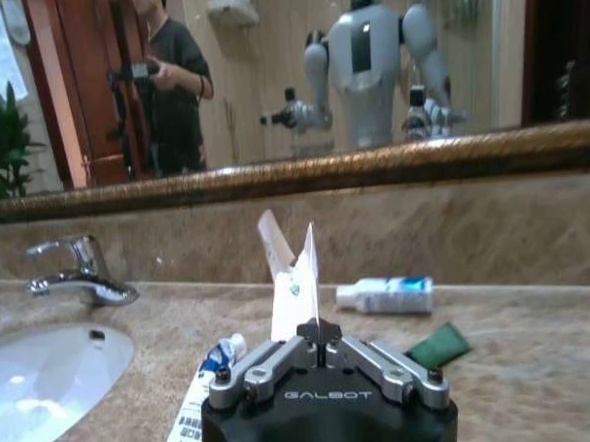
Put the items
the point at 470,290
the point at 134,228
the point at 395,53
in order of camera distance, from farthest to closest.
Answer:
the point at 395,53
the point at 134,228
the point at 470,290

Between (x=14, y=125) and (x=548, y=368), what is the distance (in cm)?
153.5

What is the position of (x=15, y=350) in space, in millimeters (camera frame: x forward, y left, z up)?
(597, 527, -183)

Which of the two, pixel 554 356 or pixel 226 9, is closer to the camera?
pixel 554 356

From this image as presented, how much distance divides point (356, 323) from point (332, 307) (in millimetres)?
57

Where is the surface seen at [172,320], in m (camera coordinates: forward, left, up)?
(0.571, 0.222, -0.135)

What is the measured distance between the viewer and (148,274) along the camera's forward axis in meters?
0.725

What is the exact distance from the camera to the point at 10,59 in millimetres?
1361

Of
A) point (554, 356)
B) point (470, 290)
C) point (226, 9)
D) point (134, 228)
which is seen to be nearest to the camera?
point (554, 356)

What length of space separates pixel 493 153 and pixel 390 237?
0.173 m

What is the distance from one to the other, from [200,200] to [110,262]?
301 millimetres

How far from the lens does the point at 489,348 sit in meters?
0.376

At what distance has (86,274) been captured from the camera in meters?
0.636

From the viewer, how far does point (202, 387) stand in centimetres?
36.2

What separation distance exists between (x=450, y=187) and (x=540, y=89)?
121.4 cm

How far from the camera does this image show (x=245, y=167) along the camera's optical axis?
577 mm

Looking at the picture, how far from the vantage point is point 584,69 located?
115.2 centimetres

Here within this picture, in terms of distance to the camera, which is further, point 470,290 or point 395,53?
point 395,53

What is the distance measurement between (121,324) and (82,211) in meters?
0.287

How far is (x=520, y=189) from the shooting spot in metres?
0.443

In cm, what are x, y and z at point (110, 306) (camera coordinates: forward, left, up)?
(66.8, 39.1, -13.6)

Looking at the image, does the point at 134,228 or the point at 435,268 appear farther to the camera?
the point at 134,228

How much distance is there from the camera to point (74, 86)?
7.438 ft
